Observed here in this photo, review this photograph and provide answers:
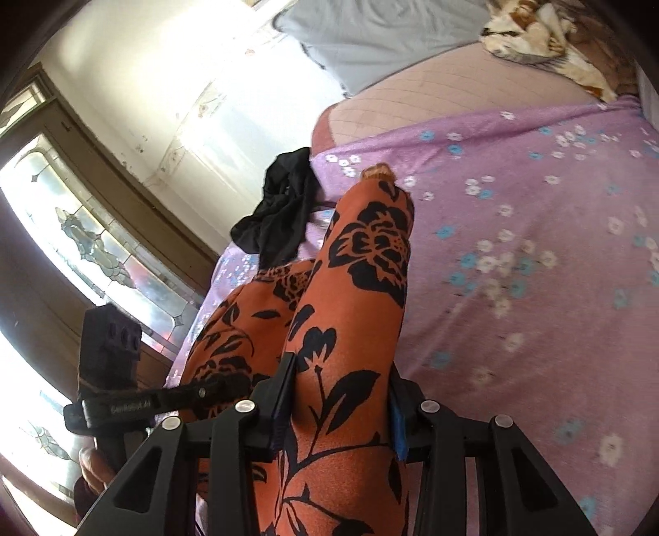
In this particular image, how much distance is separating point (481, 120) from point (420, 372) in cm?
44.3

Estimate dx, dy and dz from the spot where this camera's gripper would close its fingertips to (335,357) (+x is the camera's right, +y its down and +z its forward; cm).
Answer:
(-0.1, -1.0, -3.2)

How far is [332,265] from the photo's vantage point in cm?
14.1

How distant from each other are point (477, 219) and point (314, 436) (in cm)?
32.1

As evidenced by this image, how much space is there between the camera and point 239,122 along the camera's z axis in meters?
0.76

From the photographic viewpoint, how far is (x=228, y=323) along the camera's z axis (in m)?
0.21

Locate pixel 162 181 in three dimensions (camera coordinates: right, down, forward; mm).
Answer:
(-925, -582, 1044)

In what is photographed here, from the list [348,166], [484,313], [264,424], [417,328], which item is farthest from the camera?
[348,166]

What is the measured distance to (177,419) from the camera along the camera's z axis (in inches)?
2.54

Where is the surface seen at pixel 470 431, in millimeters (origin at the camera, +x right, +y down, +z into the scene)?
(44, 47, 65)

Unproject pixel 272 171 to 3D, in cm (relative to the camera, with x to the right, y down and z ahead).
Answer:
(-18.9, -35.8, 69.9)

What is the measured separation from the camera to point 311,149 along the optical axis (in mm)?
592

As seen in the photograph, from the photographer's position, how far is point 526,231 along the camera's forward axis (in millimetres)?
228

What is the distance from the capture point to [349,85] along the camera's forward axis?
0.50m

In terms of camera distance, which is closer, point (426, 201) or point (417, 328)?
point (417, 328)

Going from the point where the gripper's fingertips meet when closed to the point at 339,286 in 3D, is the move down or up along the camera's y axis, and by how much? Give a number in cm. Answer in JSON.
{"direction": "up", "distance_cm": 3.8}

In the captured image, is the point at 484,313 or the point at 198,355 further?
the point at 484,313

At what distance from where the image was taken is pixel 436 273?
284mm

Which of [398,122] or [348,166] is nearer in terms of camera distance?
[398,122]

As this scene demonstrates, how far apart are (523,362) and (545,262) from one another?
4.36 inches

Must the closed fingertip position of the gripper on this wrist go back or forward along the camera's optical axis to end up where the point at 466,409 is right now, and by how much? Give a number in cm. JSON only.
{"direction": "forward", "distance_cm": 4.3}

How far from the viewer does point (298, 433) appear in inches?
3.29

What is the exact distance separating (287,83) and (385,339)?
882 mm

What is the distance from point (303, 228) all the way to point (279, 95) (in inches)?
21.15

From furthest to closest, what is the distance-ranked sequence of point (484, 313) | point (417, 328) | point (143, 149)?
point (143, 149), point (417, 328), point (484, 313)

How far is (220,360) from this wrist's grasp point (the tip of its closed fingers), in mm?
105

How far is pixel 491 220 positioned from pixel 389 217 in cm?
20.2
